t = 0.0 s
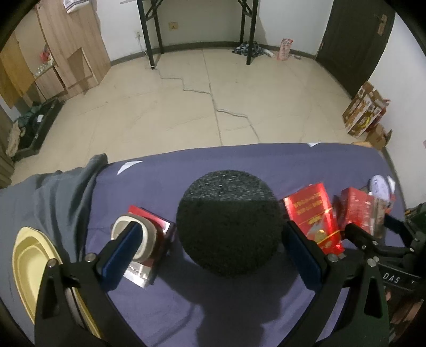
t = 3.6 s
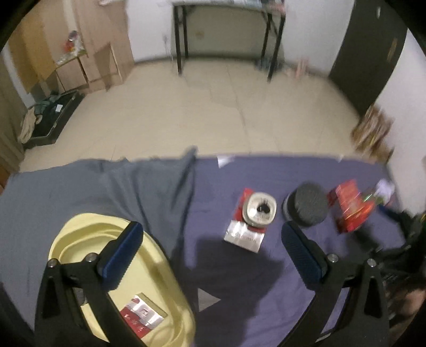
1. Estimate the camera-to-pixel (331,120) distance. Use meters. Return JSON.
{"result_m": 1.126}
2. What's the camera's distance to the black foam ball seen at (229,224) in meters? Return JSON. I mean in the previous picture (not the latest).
{"result_m": 0.096}
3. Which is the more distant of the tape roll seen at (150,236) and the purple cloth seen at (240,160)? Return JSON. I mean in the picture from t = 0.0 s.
{"result": "purple cloth"}
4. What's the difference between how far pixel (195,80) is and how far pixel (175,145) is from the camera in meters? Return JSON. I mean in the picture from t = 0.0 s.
{"result_m": 0.218}
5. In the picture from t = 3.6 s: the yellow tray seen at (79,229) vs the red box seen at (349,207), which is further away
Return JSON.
{"result": "red box"}
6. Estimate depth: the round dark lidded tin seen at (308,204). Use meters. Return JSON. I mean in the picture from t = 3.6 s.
{"result_m": 0.212}
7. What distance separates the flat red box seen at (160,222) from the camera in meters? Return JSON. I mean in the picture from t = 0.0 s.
{"result_m": 0.170}
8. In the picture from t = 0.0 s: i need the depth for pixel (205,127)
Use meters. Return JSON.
{"result_m": 0.826}
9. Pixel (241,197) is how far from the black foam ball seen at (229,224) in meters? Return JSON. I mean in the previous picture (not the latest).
{"result_m": 0.019}
